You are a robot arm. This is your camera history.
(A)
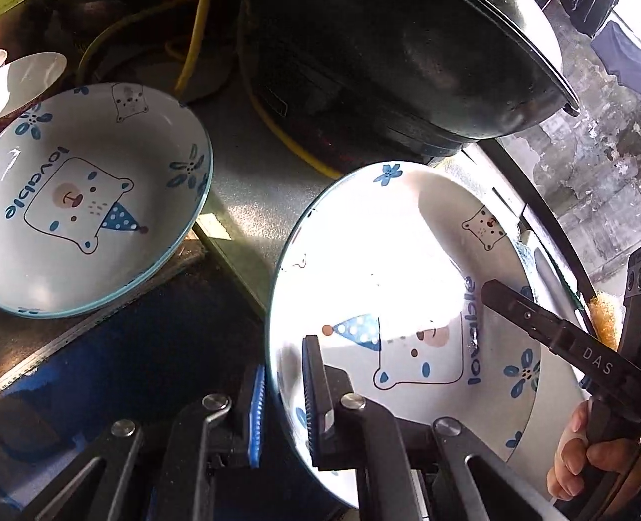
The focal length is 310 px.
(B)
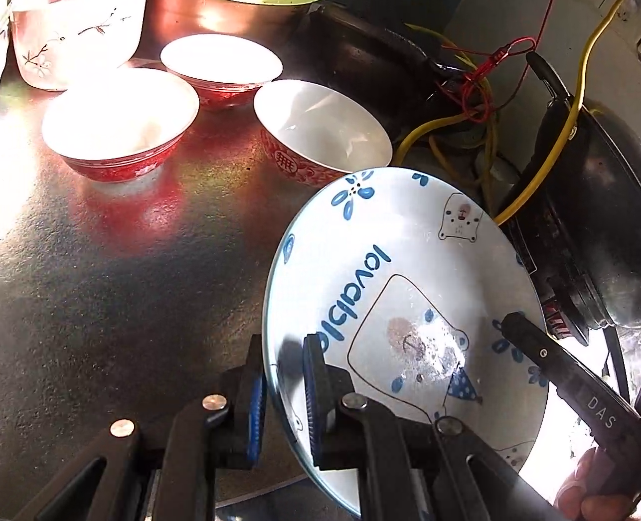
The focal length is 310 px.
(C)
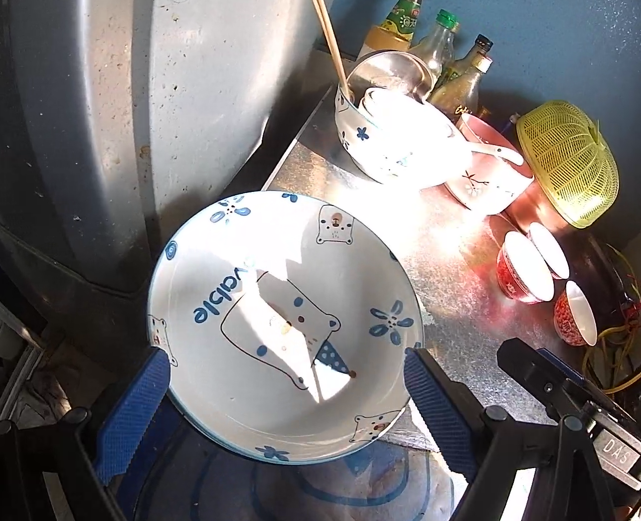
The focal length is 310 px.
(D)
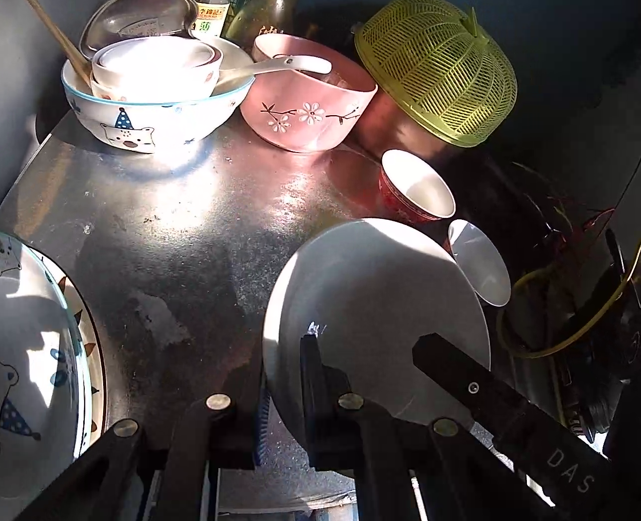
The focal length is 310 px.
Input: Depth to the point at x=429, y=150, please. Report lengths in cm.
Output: 38.0
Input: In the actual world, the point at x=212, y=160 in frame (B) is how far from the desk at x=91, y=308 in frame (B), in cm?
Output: 14.2
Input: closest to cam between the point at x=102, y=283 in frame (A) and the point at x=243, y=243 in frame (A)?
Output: point at x=102, y=283 in frame (A)
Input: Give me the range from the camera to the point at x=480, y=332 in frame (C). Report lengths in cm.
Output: 31.1
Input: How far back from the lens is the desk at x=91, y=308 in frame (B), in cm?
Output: 13.5
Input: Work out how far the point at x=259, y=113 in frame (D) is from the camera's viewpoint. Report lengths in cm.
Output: 30.1
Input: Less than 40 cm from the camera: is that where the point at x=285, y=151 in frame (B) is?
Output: yes
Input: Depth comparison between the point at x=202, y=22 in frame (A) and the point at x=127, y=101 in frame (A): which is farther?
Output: point at x=127, y=101 in frame (A)
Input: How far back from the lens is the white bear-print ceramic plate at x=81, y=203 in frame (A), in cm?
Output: 15.3
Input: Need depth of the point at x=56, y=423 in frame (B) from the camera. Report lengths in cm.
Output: 9.7
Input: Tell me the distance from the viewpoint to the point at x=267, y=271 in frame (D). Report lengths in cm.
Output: 25.3
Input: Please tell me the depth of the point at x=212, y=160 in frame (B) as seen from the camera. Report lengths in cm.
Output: 21.9
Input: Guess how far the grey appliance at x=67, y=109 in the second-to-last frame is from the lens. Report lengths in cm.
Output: 9.2
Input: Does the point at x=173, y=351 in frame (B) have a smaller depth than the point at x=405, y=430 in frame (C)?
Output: yes
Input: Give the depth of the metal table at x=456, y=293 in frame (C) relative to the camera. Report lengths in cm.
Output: 32.9
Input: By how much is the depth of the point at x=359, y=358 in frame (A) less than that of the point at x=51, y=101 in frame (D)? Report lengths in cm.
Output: 10.4
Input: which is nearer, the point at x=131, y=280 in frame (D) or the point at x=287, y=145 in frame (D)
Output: point at x=131, y=280 in frame (D)
